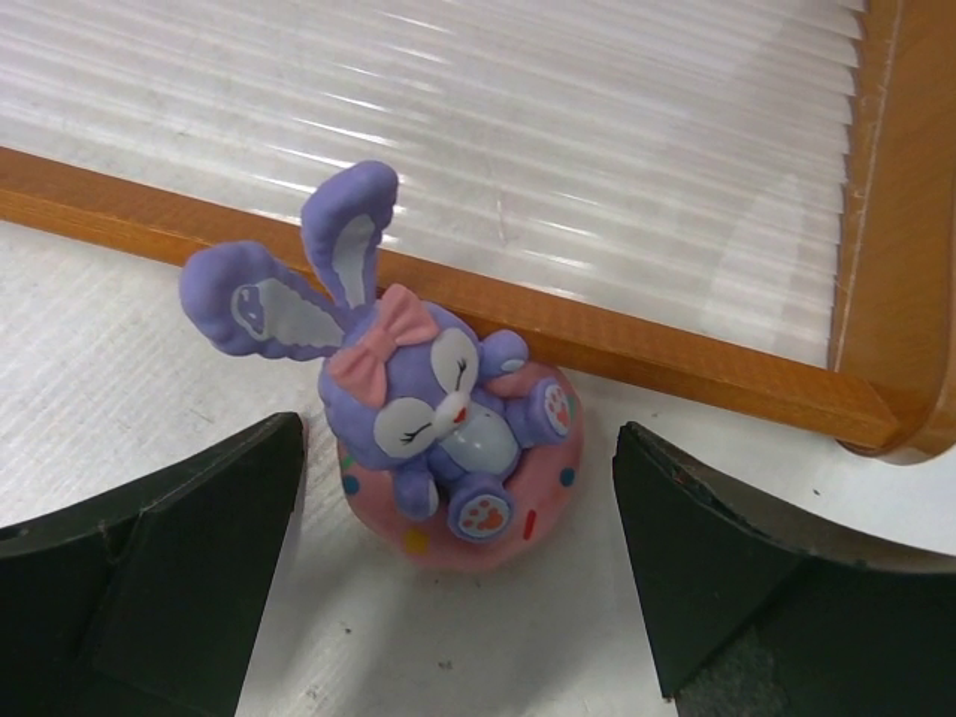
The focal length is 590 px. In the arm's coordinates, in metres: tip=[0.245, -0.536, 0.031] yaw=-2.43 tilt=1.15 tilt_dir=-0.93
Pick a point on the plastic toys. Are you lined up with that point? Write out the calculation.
Plastic toys: pixel (433, 433)
Going straight down, the gripper lands at: (455, 432)
Gap right in the picture ~ -0.007 m
Gap up in the picture ~ -0.006 m
Picture right, in the arm's axes = (cos(yaw), sin(yaw)) = (cos(-2.43), sin(-2.43)) = (-0.757, -0.653)
Picture up, in the arm's axes = (-sin(yaw), cos(yaw)) = (0.653, -0.757)
Move = gap right * picture right + gap up * picture up = -0.007 * (-0.757, -0.653) + (-0.006) * (0.653, -0.757) = (0.001, 0.009) m
New position = tip + move = (0.245, -0.536) + (0.001, 0.009) = (0.246, -0.527) m
Distance to move = sqrt(0.001**2 + 0.009**2) = 0.009 m
Lined up (within 0.02 m)? 0.009 < 0.02, so yes
